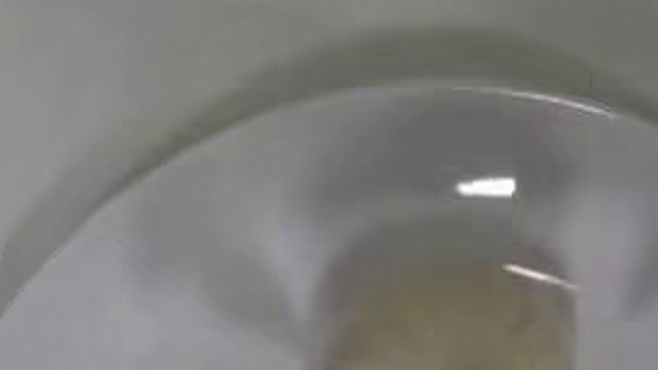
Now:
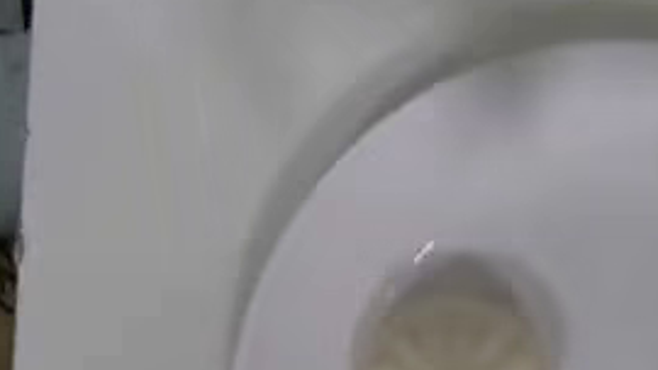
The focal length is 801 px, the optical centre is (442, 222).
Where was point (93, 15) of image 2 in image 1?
out of view
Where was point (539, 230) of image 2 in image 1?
[339, 349]
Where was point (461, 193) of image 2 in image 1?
[222, 316]
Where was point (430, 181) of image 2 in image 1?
[172, 306]
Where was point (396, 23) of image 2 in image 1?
[112, 92]
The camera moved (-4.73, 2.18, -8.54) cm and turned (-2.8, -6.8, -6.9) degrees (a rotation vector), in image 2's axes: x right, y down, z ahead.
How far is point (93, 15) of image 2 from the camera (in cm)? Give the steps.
Match in image 1: out of view, so can't triangulate
Depth ≈ 34.0 cm
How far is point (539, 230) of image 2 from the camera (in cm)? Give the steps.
Match in image 1: (339, 349)
Lens distortion: small
Corrected for the turn = (339, 349) rotated by (2.8, 6.8, 6.9) degrees = (423, 301)
Parallax in x = 423 − 539 = -116 px
Pixels from centre = 423 − 442 = -19 px
Depth = (focal length × move right − pixels from centre × move ahead) ÷ parallax = (801 × (-4.73) − (-19) × (-8.54)) ÷ (-116) = (-3788.73 − 162.26) ÷ (-116) = -3950.99 ÷ (-116) = 34.1 cm
